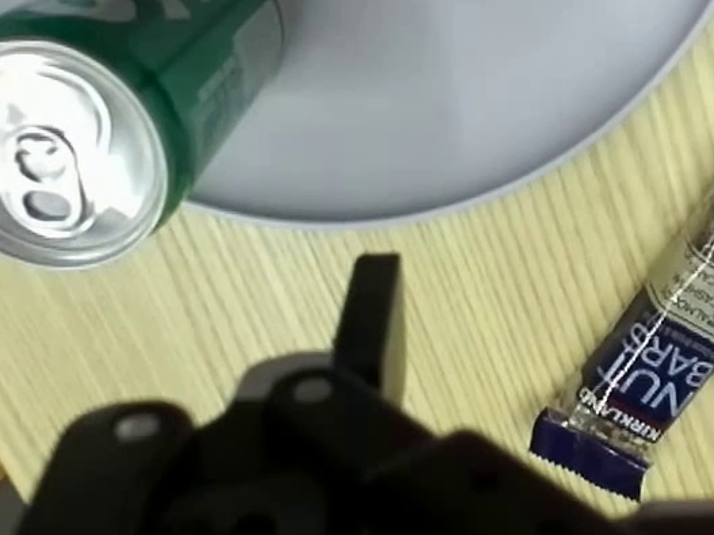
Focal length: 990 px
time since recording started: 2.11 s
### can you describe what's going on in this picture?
a dark gripper reaches in from the bottom over a light wood-grain surface. a green drink can is at the upper left, over the edge of a round grey plate or tray. a wrapped kirkland nut bar lies on the right.

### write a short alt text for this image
a robot gripper above a wood-grain table with a green can, a round grey plate and a wrapped snack bar.

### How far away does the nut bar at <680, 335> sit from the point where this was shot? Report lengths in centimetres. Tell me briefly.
About 30.5 centimeters from the camera.

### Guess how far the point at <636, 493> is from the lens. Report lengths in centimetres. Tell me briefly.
34.4 centimeters or so.

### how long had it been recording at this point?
2.11 seconds

